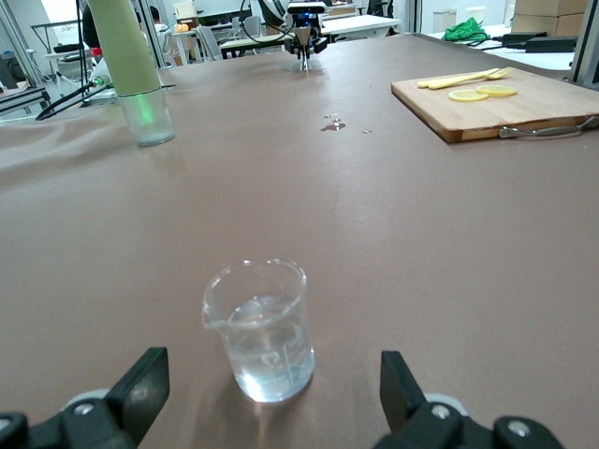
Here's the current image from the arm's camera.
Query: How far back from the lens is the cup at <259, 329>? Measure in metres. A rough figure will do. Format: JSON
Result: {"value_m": 0.16}
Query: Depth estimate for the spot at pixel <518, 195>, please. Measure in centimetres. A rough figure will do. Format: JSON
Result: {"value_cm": 32}
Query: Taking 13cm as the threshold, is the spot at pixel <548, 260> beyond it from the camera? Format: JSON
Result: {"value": true}
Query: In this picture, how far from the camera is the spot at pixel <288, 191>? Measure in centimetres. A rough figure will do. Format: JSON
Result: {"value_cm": 39}
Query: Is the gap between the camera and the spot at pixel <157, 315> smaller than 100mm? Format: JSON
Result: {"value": false}
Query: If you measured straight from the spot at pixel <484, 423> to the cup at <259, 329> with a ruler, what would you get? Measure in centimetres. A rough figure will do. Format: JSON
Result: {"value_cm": 11}
